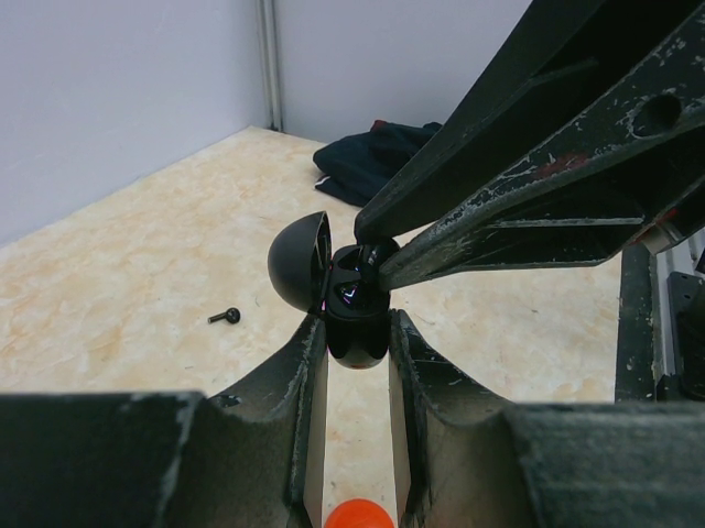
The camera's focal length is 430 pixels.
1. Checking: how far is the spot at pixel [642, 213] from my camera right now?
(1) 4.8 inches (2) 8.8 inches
(1) 4.8 inches
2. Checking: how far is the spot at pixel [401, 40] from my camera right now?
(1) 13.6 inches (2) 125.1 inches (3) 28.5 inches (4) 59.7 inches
(3) 28.5 inches
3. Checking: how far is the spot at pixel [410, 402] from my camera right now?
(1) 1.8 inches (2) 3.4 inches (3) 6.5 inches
(2) 3.4 inches
